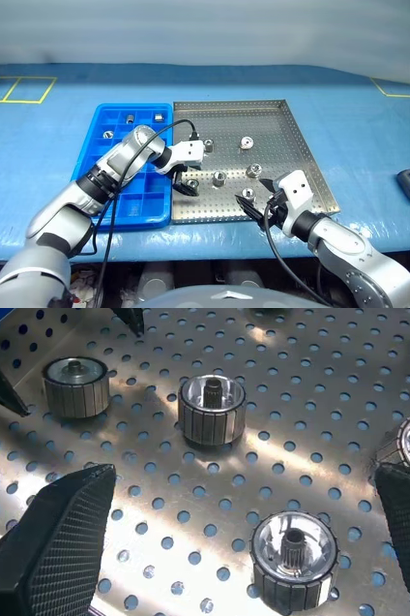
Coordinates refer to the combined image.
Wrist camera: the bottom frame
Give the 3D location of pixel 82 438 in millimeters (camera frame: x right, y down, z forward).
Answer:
(-75, -15, 234)

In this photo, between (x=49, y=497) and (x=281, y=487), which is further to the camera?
(x=281, y=487)

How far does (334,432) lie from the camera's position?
23.3cm

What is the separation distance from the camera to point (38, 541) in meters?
0.065

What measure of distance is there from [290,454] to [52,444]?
143mm

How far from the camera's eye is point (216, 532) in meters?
0.206

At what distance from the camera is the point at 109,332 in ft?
0.910

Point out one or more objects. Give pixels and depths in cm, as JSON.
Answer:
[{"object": "roller", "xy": [293, 562], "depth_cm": 16.5}]

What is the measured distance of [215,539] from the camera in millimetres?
203

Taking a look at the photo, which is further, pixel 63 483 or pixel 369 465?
pixel 369 465

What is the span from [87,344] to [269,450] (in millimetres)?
153

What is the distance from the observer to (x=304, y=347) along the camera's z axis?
26.8 cm

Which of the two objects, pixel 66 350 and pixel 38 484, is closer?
pixel 38 484

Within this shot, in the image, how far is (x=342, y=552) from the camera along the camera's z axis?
197mm

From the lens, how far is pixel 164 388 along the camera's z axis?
0.253 meters

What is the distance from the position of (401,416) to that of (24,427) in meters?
0.235

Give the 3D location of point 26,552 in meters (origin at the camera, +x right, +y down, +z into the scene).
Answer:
(-0.029, 0.014, 0.063)
